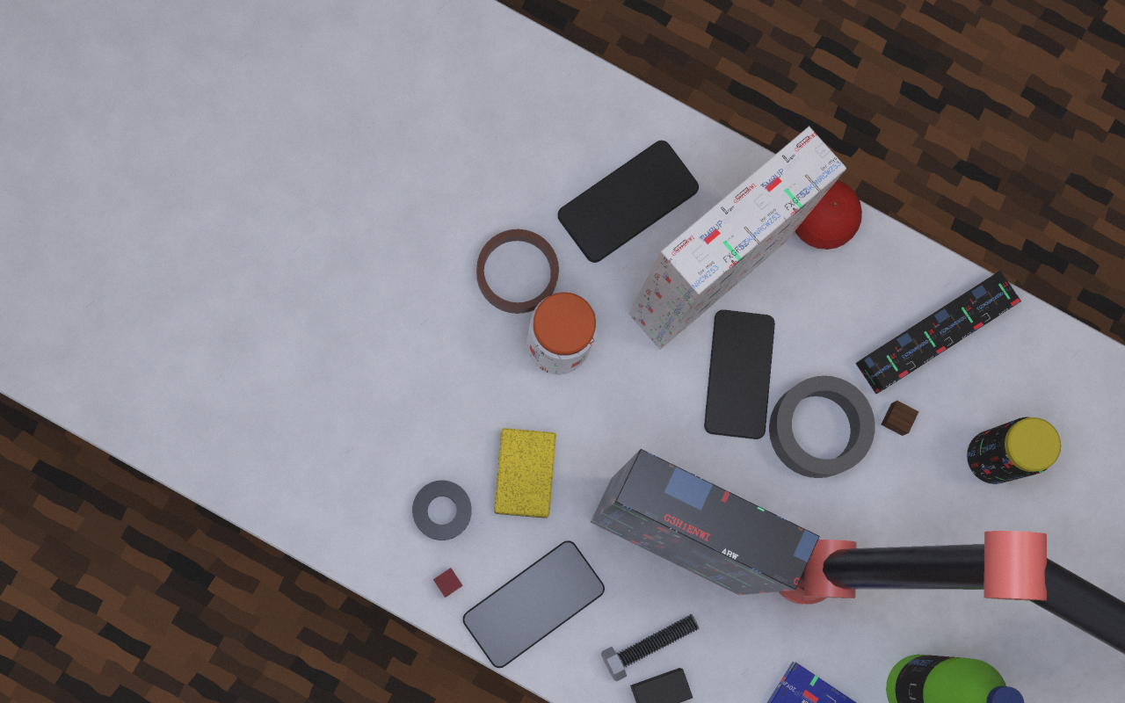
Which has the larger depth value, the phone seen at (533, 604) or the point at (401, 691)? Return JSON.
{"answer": "point at (401, 691)"}
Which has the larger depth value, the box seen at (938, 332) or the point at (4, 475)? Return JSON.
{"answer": "point at (4, 475)"}
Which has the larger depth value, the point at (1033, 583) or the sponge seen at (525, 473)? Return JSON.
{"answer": "sponge seen at (525, 473)"}
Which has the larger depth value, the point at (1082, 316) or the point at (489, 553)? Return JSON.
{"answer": "point at (1082, 316)"}
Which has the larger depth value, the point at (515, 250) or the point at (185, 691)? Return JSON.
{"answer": "point at (185, 691)"}
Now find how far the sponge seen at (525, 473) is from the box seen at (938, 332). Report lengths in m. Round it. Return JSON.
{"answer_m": 0.5}
